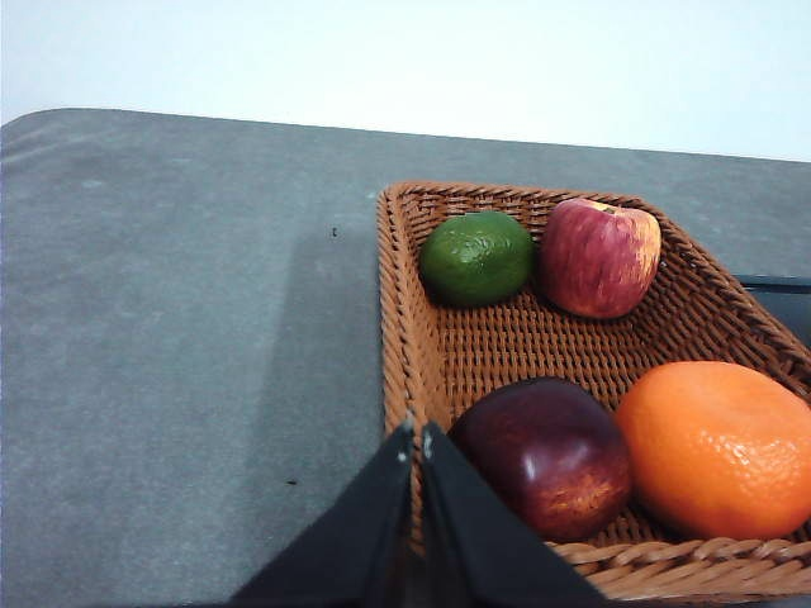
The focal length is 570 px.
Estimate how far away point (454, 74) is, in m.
0.680
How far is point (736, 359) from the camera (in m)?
0.294
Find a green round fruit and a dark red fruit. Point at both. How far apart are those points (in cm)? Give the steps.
Green round fruit: at (479, 256), depth ≈ 33.5 cm
Dark red fruit: at (546, 456), depth ≈ 19.5 cm
Difference in the image plane ≈ 8.0 cm
Depth difference = 33.5 - 19.5 = 14.0 cm
Distance = sqrt(difference in the image plane^2 + depth difference^2) = sqrt(8.0^2 + 14.0^2) = 16.1 cm
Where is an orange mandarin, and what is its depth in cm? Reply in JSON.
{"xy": [720, 447], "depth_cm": 20.6}
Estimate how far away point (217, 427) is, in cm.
27.9
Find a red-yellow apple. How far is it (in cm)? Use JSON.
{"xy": [600, 256], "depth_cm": 33.1}
